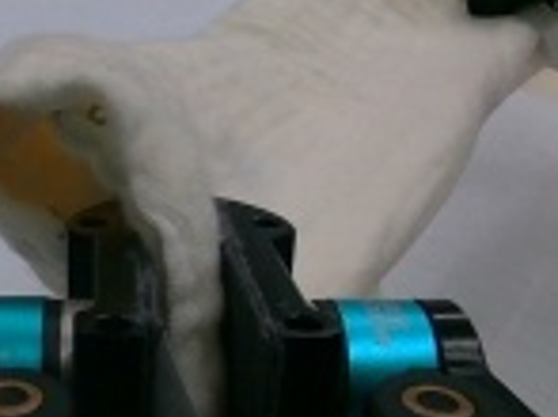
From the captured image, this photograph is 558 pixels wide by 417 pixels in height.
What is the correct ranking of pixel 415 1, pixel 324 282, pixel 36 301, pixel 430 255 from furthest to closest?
pixel 430 255 > pixel 415 1 > pixel 324 282 > pixel 36 301

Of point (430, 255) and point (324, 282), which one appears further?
point (430, 255)

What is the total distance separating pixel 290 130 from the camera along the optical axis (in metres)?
0.219

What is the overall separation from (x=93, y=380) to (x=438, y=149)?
17.5 cm

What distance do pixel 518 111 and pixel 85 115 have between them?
16.60 inches

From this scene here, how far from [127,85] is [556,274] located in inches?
11.52

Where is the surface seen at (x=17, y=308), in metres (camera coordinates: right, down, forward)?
(-0.028, 0.011, 0.085)

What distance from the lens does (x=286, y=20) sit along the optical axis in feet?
0.829

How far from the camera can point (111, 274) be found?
92 millimetres

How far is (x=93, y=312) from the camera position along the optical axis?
3.22 inches

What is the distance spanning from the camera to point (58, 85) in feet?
0.359

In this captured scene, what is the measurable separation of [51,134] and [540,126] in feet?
1.354

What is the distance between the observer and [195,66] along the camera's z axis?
0.716 feet

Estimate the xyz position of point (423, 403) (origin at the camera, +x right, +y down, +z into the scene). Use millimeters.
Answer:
(12, 17, 77)

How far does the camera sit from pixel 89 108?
0.365ft

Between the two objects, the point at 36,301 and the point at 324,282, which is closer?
the point at 36,301

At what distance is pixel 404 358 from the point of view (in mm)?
87

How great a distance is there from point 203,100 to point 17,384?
147mm

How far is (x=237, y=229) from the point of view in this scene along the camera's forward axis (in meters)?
0.113

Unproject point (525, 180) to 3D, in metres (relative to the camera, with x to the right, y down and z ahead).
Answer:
(0.114, -0.013, 0.433)

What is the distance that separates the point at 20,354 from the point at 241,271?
0.028 metres

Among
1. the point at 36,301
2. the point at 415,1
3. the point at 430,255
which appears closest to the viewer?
the point at 36,301
